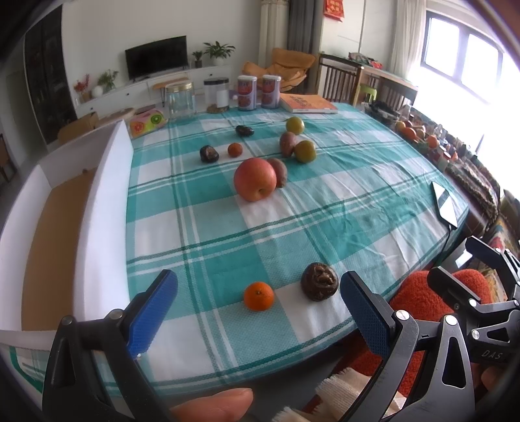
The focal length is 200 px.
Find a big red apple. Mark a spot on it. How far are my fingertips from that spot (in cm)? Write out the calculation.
Where the fingertips would meet: at (256, 267), depth ~ 13.1 cm
Big red apple: at (255, 176), depth ~ 29.3 cm
Forward = object depth - fingertip depth = 29.3 - 13.1 = 16.2 cm
Right of the fingertips ~ -0.2 cm
Down from the fingertips ~ -9.2 cm
Distance = sqrt(forward**2 + right**2 + down**2) = sqrt(16.2**2 + (-0.2)**2 + (-9.2)**2) = 18.6 cm
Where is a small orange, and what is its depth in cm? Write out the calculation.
Position in the image: (259, 295)
Edges: (243, 296), (274, 296)
Apparent size = 274 - 243 = 31 px
Real size ~ 3.4 cm
Depth = focal length * real size / apparent size = 200 * 3.4 / 31 = 21.9 cm
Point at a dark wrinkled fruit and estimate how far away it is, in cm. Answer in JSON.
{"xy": [318, 277], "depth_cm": 21.9}
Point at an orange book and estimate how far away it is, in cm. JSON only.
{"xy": [293, 103], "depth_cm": 62.4}
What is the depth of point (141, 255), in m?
0.255
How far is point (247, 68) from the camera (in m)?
1.724
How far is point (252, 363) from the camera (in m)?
0.176
